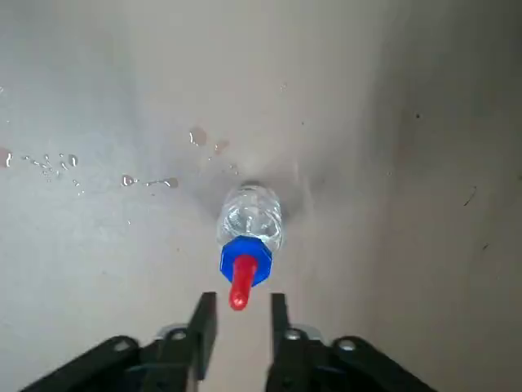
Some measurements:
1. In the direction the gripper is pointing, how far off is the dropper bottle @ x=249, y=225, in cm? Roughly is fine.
Around 8 centimetres.
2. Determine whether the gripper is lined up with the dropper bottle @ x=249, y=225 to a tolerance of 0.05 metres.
Yes.
